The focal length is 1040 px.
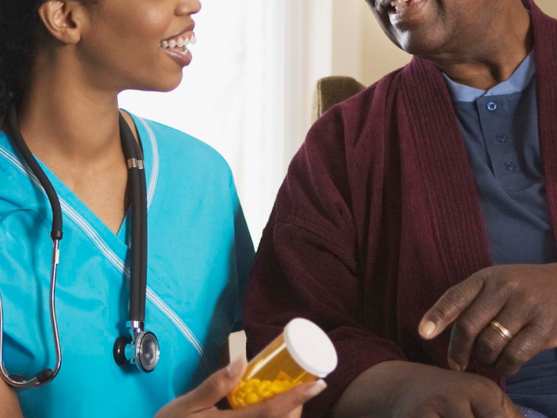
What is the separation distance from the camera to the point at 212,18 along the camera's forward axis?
311cm

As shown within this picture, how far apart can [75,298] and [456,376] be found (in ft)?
1.65

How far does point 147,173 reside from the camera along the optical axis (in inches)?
57.4

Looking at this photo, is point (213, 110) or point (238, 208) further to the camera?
point (213, 110)

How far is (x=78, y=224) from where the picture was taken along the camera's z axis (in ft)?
4.44

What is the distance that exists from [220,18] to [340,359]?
6.75ft

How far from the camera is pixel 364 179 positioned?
1399 mm

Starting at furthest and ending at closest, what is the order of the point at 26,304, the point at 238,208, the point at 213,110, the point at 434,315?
1. the point at 213,110
2. the point at 238,208
3. the point at 26,304
4. the point at 434,315

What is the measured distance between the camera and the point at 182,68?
4.67 ft

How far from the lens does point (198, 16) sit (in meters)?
3.10

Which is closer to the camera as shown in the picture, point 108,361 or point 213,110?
point 108,361

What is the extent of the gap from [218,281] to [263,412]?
60 cm

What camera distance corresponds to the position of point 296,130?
128 inches

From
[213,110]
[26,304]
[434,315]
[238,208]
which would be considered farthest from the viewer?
[213,110]

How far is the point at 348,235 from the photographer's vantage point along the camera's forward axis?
4.49 ft

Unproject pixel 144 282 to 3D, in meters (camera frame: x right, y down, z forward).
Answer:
(-0.17, 0.09, 1.32)

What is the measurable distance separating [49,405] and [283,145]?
2.02 metres

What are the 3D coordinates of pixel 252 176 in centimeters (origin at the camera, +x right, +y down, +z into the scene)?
(-8, -10, 320)

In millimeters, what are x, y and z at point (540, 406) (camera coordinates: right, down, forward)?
(311, 235, 1222)

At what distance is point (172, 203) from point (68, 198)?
0.51ft

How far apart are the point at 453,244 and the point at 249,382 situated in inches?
19.0

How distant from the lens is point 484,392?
1.05 m

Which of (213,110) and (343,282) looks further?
(213,110)
